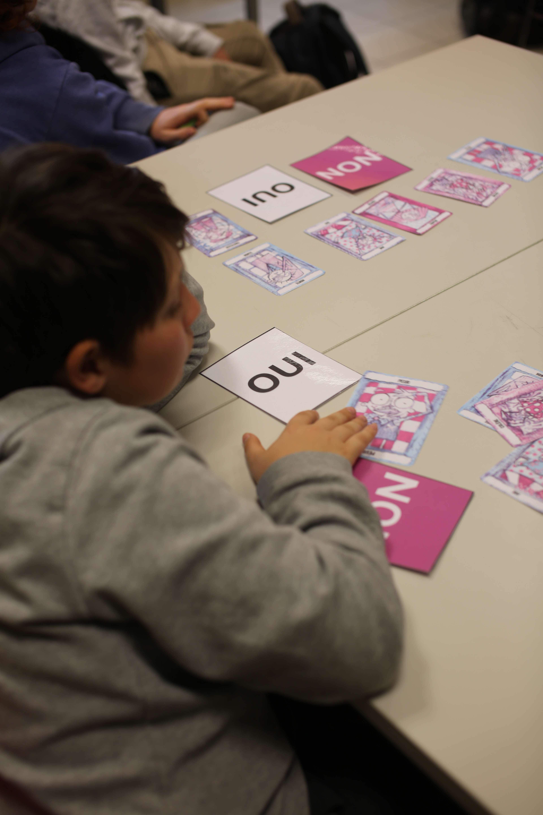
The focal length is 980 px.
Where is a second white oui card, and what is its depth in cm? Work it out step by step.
Location: (280, 374)
Endpoints: (203, 371), (356, 380)
Apparent size = √((356 − 203)² + (380 − 371)²) = 153 px
Physical size ≈ 16.1 cm
Distance from the camera = focal length × physical size / apparent size = 980 × 16.1 / 153 = 103.1 cm
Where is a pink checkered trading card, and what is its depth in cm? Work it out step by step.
Location: (397, 414)
Endpoints: (396, 377), (397, 463)
Apparent size = √((397 − 396)² + (463 − 377)²) = 86 px
Physical size ≈ 8.5 cm
Distance from the camera = focal length × physical size / apparent size = 980 × 8.5 / 86 = 96.9 cm
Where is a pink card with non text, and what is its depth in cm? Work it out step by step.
Location: (412, 512)
Endpoints: (365, 459), (442, 549)
Apparent size = √((442 − 365)² + (549 − 459)²) = 118 px
Physical size ≈ 10.6 cm
Distance from the camera = focal length × physical size / apparent size = 980 × 10.6 / 118 = 88.0 cm
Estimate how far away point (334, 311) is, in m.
1.112
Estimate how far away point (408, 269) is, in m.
1.167
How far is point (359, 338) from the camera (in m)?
1.070
